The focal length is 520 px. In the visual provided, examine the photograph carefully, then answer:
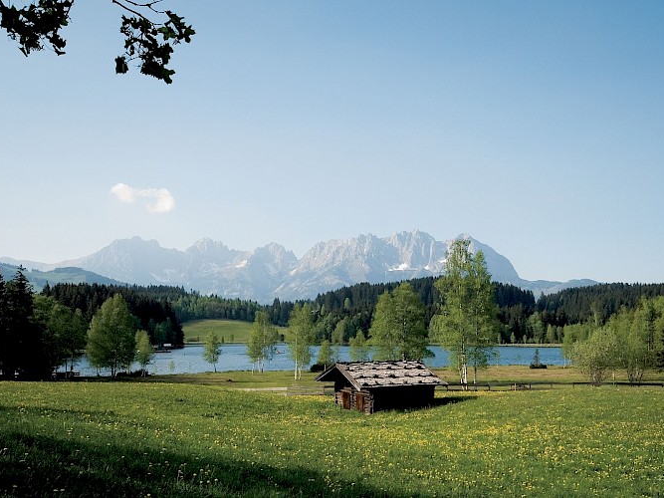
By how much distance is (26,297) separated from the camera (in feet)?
235

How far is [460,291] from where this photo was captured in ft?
211

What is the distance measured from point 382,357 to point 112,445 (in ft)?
196

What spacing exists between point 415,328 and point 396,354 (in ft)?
15.1

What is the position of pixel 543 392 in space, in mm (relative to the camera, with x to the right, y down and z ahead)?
(20375, 13888, 49715)

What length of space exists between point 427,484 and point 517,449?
33.3 ft

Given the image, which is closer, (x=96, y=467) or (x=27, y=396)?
(x=96, y=467)

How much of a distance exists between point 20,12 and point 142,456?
12.7m

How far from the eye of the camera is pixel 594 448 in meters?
24.7

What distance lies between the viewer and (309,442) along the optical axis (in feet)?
81.3

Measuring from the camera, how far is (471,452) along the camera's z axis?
24181mm

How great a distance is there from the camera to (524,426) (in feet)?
105

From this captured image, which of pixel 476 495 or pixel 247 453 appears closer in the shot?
pixel 476 495

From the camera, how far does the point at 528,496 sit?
54.2 ft

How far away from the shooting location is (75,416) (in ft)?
88.6

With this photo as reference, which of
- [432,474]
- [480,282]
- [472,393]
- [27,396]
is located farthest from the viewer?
[480,282]

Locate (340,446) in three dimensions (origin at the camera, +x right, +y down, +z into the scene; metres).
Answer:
(0.44, 9.16, 24.13)

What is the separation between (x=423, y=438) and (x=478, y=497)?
13463 millimetres

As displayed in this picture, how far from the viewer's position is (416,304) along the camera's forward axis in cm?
7216

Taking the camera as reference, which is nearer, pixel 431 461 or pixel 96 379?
pixel 431 461

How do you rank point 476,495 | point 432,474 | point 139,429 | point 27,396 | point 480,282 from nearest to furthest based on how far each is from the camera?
point 476,495 → point 432,474 → point 139,429 → point 27,396 → point 480,282

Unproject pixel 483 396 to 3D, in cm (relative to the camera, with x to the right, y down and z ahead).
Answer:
(1462, 1426, 4983)

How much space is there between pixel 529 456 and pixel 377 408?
2258 centimetres
